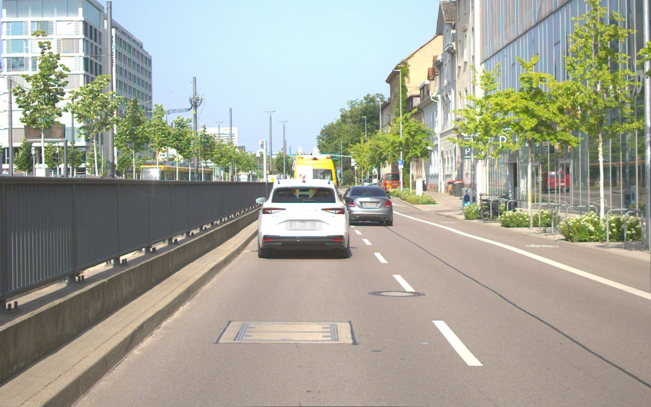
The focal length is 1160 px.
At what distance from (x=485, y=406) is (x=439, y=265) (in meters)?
12.8

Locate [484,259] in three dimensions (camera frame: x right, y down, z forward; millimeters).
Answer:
(3127, 1161, 22511)

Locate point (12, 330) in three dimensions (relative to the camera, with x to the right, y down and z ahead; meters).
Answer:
(-2.10, 0.88, 7.83)

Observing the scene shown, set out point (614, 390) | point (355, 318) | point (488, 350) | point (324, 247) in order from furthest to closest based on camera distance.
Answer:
point (324, 247)
point (355, 318)
point (488, 350)
point (614, 390)

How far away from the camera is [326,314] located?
1314 centimetres

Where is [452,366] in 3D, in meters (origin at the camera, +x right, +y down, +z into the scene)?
(1.07, 1.37, 9.63)

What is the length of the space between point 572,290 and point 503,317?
12.0ft

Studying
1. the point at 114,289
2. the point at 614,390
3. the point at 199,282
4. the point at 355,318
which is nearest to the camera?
the point at 614,390

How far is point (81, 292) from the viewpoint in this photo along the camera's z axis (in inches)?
398

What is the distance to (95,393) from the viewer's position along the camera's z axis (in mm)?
8269

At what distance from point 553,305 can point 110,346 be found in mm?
6675

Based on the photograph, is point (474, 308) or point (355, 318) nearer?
point (355, 318)

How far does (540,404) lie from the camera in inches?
314

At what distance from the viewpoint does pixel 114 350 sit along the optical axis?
9.34 m

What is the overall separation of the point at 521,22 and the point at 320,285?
50555 millimetres

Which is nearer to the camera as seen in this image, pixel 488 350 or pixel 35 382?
pixel 35 382

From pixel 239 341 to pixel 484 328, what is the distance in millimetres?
2680

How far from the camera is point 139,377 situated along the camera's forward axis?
8.98 metres

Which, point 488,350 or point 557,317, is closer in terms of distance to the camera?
point 488,350

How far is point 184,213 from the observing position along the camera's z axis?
19024mm

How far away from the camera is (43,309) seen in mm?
8920

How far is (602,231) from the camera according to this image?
29715mm

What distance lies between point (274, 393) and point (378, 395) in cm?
74
